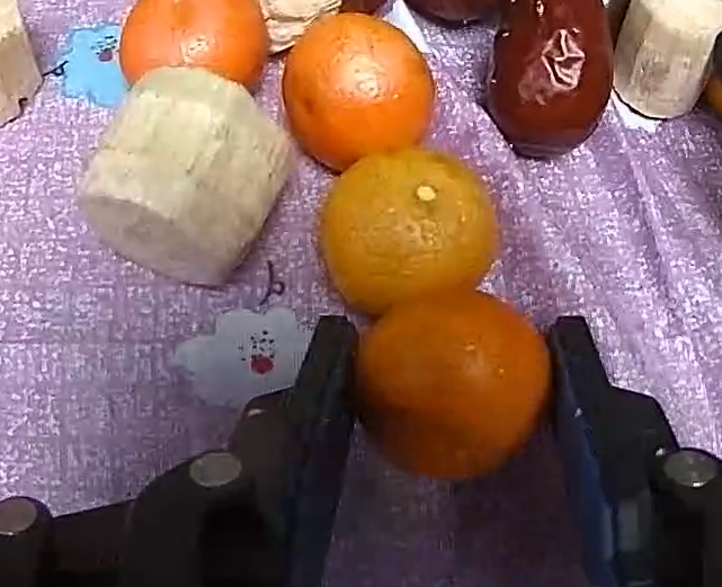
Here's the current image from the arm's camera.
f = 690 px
Query: Which is farther out, the spot at 714,393 or the spot at 402,320? Answer in JSON.
Result: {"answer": "spot at 714,393"}
Query: How far from the camera would you say the spot at 556,579 is (cm)? Answer in JSON.
Result: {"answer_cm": 11.9}
Query: Compare the depth of the spot at 112,530 and the spot at 395,569; which is closer to the camera? Answer in JSON.
Result: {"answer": "spot at 112,530"}
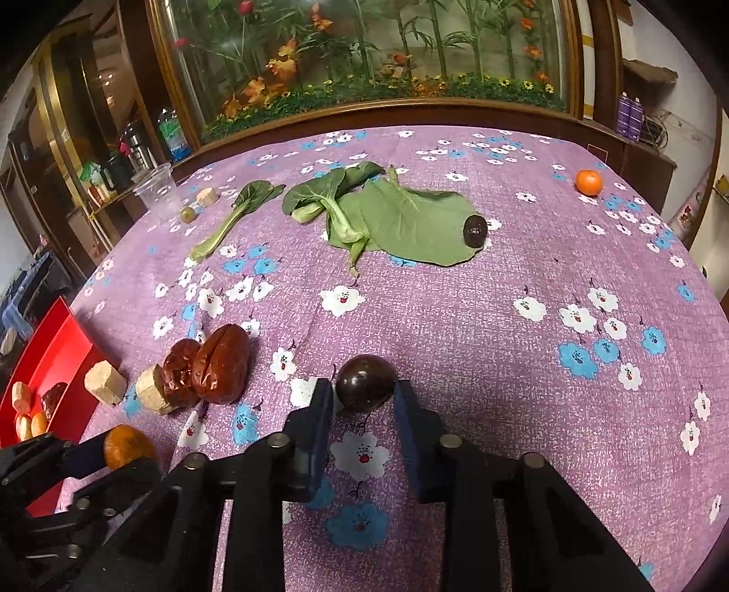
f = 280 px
Query: Which is farther out, the spot at 381,267 or the spot at 421,461? Answer in JSON.
Result: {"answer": "spot at 381,267"}
Query: How far from the camera would you say the spot at 547,271 is (cm)? Answer in JSON.
Result: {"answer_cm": 16.2}
Query: Compare the depth of the spot at 535,357 and the spot at 279,215; which is closer to the camera? Answer in JSON.
Result: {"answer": "spot at 535,357"}
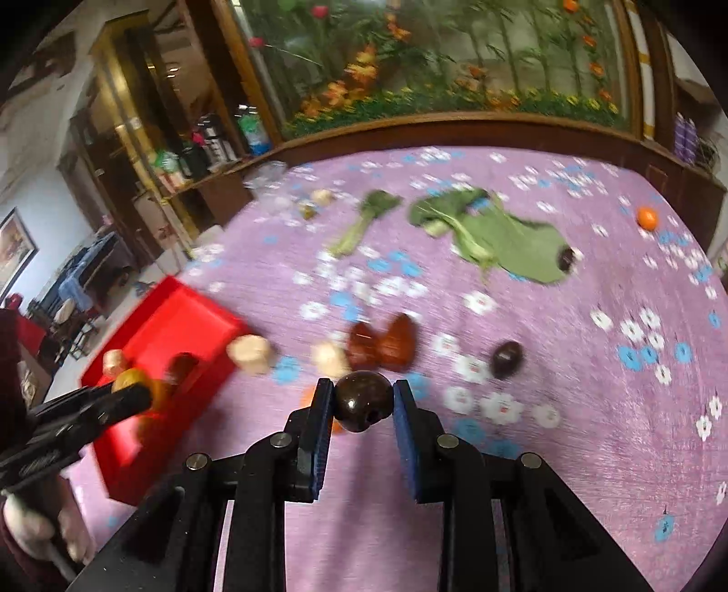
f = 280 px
Query: Which is farther out, the spot at 197,459 or the spot at 276,252? Answer in JSON.
Result: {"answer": "spot at 276,252"}
Query: How far from the camera would you say the spot at 540,340 is (cm)? Answer in JSON.
Result: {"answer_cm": 18.2}
Query: Compare the depth of the spot at 574,292 and the spot at 307,512; which is closer to the camera? Answer in JSON.
Result: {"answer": "spot at 307,512"}
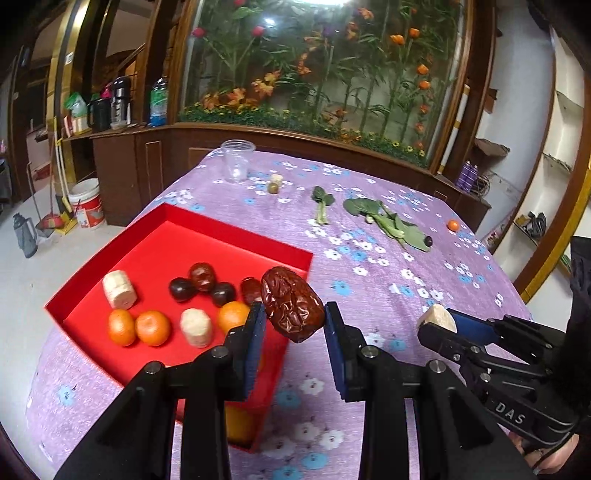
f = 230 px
Query: Which is farther out, the spot at 215,401 or the spot at 269,278? Answer in JSON.
Result: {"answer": "spot at 269,278"}
Query: How far from the camera would you say the spot at 439,101 is (cm)? Answer in JSON.
Result: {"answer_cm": 108.4}
Query: Compare the depth of the spot at 402,72 and the spot at 270,334; which is closer to the camera? Answer in JSON.
Result: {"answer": "spot at 270,334"}
